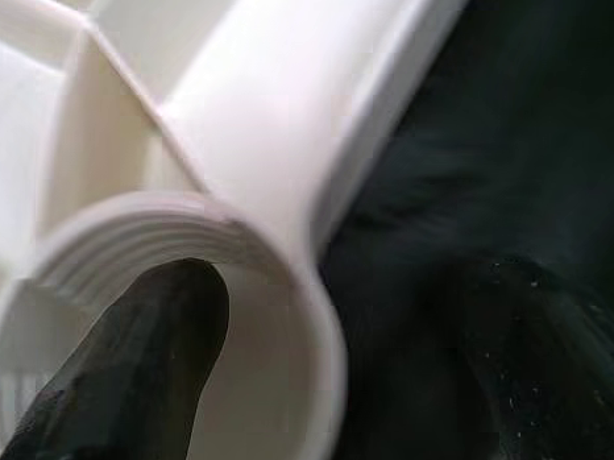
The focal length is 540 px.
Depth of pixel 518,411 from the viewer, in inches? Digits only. 3
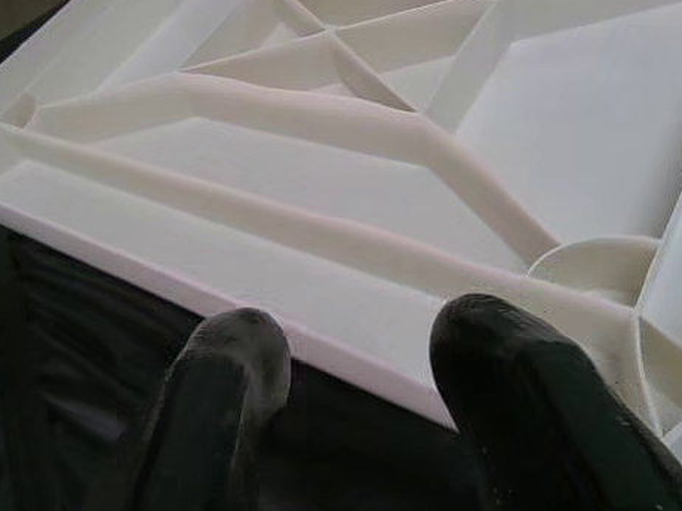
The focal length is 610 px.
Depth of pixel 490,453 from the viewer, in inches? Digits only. 3
